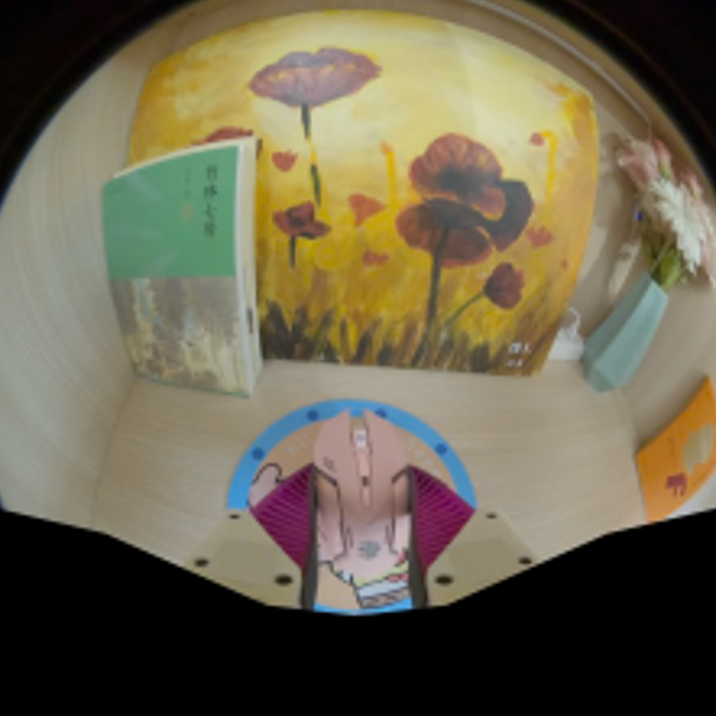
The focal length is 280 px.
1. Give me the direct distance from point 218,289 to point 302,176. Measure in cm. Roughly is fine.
About 12 centimeters, straight-line.
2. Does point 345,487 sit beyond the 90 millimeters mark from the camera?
Yes
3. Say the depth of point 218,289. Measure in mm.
Around 214 millimeters.
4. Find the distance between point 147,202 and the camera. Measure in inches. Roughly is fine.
Its depth is about 6 inches.
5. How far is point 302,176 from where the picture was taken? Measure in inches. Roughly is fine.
Close to 8 inches.
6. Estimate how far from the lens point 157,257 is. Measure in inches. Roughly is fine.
Maybe 8 inches.
